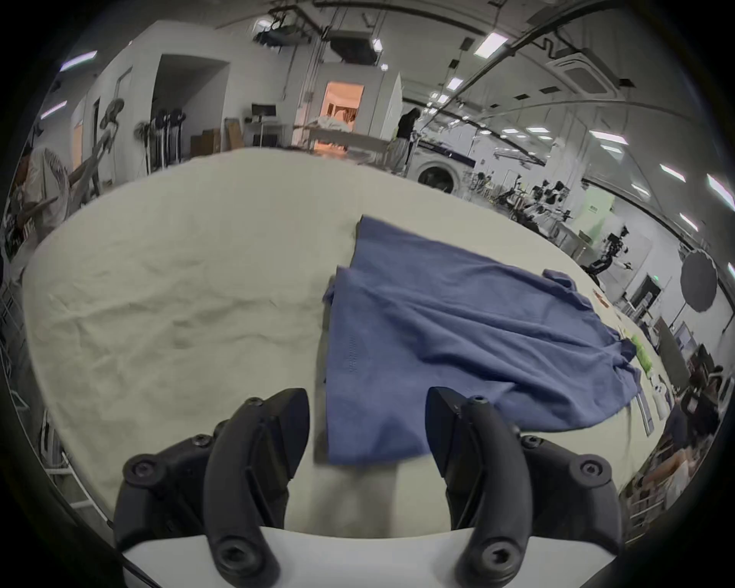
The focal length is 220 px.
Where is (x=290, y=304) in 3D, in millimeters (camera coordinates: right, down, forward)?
(-69, 9, 185)

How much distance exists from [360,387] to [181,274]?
8.17 inches

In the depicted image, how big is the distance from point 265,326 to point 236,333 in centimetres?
2.4

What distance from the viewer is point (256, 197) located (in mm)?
350

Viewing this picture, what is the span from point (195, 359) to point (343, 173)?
27.62 inches

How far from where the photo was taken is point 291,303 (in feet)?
0.609

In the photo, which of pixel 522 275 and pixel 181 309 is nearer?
pixel 181 309

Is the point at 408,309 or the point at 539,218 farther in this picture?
the point at 539,218

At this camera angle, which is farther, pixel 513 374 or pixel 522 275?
pixel 522 275

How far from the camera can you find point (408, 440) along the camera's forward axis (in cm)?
12.0

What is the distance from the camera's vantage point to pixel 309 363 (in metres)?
0.148

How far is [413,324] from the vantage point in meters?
0.189

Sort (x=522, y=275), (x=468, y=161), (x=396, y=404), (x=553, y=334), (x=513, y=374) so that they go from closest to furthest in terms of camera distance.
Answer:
(x=396, y=404) → (x=513, y=374) → (x=553, y=334) → (x=522, y=275) → (x=468, y=161)

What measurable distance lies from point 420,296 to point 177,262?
27.3 cm

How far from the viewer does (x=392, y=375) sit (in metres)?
0.157

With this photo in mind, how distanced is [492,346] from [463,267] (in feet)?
0.475

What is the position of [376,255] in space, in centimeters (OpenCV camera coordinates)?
(1.1, -5.0, 27.4)

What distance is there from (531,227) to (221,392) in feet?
17.766

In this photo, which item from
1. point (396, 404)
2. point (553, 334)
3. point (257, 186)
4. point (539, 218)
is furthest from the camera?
point (539, 218)

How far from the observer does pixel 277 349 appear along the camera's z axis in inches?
5.87

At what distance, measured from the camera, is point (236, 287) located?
181mm

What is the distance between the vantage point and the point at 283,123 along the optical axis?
4.482m

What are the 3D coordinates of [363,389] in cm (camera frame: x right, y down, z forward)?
(-0.3, 6.6, 14.2)
